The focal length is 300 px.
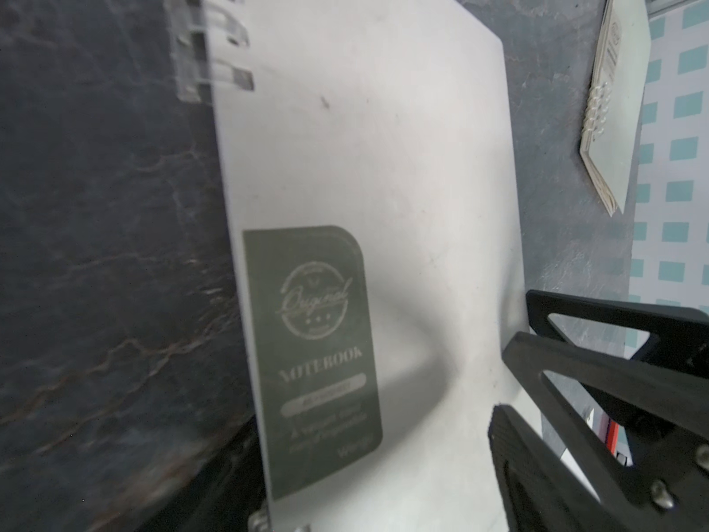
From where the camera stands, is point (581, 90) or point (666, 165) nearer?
point (581, 90)

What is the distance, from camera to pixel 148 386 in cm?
8.0

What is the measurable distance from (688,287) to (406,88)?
0.617 meters

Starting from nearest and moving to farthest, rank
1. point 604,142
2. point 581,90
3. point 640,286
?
point 581,90 < point 604,142 < point 640,286

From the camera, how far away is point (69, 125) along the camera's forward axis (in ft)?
0.219

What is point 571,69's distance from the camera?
223mm

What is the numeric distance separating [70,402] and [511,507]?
0.111 metres

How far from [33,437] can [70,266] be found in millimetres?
35

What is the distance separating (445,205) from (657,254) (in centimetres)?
58.1

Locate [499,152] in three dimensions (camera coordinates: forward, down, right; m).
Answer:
(0.157, -0.059, 0.081)

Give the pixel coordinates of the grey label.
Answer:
[312,358]

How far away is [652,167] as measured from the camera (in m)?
0.450

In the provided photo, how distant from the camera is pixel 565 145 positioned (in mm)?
229

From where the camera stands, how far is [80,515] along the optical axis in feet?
0.248

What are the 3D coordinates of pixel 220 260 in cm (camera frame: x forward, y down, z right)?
(8.6, -0.2, -3.7)

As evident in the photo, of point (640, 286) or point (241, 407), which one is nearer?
point (241, 407)

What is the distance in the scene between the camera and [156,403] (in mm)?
82

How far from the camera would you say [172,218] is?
79mm
